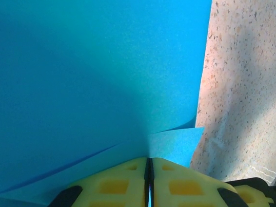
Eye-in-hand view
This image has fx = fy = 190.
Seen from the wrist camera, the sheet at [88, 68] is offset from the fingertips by 0.8 in to the left.
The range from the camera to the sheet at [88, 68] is 2.4 in.
